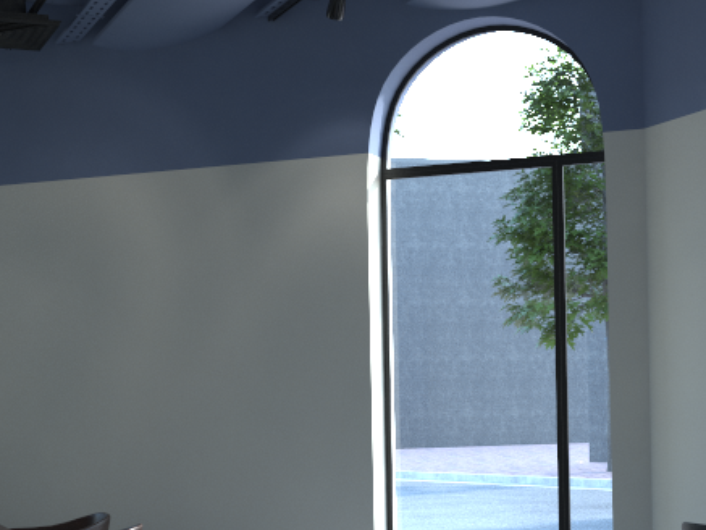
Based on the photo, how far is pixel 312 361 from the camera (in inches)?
309

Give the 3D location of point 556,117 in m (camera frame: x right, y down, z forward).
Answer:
(1.07, -0.77, 7.63)

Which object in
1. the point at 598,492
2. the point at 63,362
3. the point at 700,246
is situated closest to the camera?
the point at 700,246

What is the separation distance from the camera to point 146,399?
27.0ft

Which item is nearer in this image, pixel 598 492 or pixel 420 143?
pixel 598 492

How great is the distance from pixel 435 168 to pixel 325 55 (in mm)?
861

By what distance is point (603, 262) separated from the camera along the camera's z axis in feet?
24.5

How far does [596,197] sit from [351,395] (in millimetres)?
1670

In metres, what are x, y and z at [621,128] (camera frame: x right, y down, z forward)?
(1.35, -0.68, 7.28)

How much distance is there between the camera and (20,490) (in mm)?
8510

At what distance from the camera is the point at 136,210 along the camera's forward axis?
27.3 feet

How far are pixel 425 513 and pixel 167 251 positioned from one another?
2100mm

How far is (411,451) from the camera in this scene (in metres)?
7.80

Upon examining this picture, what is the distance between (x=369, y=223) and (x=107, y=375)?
1828 millimetres

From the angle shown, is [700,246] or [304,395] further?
[304,395]

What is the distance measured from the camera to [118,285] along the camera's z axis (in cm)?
834

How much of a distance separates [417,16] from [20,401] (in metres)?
3.26

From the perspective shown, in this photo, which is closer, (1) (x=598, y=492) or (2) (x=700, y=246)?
(2) (x=700, y=246)

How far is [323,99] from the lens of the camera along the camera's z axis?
793 cm

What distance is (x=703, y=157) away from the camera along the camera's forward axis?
6.77m

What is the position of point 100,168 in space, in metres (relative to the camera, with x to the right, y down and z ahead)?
(-1.47, -0.55, 8.44)

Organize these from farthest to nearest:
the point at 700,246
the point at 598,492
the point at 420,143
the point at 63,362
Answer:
1. the point at 63,362
2. the point at 420,143
3. the point at 598,492
4. the point at 700,246

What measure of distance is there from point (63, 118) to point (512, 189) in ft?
8.98
